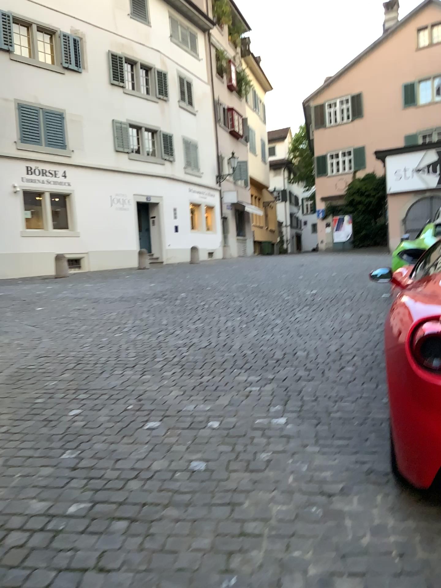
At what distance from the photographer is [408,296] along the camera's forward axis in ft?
7.29

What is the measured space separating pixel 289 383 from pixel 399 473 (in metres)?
1.91

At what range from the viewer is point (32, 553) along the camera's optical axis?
208 centimetres

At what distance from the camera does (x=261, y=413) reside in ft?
11.4

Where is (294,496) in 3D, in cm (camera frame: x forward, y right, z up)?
(238, 36, -101)

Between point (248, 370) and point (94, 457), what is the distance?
1.93 meters

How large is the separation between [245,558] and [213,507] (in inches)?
15.6

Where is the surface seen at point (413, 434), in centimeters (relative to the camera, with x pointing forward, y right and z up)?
(195, 77, -58)

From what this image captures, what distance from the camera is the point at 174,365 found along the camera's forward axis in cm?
486

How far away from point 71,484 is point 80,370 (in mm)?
2326

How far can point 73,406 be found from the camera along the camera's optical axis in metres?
3.85

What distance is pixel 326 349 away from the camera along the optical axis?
16.4ft

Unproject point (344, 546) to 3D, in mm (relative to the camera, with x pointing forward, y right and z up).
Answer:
(1984, 506, -1048)

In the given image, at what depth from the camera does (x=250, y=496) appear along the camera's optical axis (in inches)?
94.6

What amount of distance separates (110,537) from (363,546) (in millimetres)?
1072

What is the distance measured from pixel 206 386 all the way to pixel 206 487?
5.50 feet

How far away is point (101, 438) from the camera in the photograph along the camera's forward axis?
10.5 feet

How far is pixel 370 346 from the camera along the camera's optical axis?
496cm
